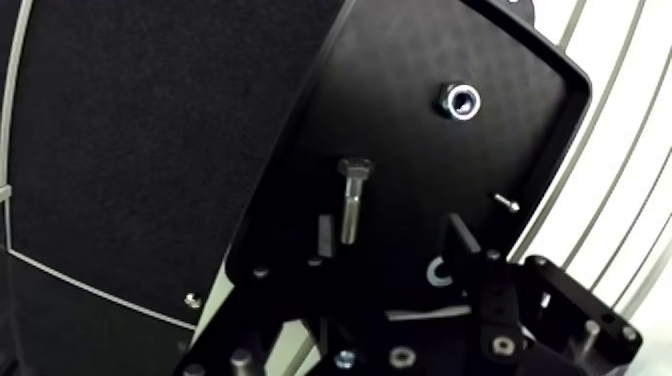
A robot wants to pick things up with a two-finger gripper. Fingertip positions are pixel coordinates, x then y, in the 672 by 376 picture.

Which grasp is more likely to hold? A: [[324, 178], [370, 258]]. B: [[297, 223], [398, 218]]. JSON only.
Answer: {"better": "B", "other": "slips"}

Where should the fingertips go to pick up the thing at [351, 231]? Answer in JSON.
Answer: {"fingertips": [[320, 200], [378, 198]]}

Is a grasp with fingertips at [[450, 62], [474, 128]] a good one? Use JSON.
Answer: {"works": true}

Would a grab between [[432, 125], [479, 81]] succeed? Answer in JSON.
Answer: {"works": true}

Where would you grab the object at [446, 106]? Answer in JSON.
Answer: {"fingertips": [[442, 139], [464, 64]]}

